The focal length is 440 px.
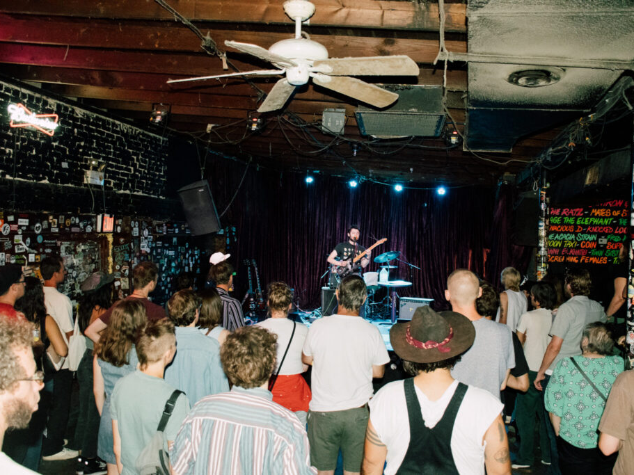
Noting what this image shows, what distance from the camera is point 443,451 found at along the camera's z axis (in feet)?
5.31

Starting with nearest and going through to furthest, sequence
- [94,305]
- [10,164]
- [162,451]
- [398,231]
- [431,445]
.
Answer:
[431,445] → [162,451] → [94,305] → [10,164] → [398,231]

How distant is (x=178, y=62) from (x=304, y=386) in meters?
3.30

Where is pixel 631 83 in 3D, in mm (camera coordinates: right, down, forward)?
(2241, -1100, 3123)

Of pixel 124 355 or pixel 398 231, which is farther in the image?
pixel 398 231

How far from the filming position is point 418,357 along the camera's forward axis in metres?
1.72

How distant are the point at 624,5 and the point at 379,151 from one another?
4940 mm

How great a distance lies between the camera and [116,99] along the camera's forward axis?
17.3 ft

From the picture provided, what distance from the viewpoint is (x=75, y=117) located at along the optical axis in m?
5.59

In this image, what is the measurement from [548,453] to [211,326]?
323 centimetres

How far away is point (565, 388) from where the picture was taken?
2599 mm

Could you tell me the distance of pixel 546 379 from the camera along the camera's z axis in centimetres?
370

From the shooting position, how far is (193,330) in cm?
278

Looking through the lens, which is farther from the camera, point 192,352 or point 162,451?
point 192,352

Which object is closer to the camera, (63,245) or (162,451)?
(162,451)

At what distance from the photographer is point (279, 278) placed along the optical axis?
11579 mm

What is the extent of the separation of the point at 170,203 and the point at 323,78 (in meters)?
5.12

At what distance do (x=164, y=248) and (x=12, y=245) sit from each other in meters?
2.71

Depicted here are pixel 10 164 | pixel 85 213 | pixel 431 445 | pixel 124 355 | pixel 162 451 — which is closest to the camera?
pixel 431 445

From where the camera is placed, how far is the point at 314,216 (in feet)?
38.5

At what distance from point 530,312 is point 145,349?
3.37m

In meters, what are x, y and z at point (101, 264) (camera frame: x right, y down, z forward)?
(-2.92, 0.37, 6.05)

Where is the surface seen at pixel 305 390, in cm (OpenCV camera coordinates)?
(-8, 107, 311)
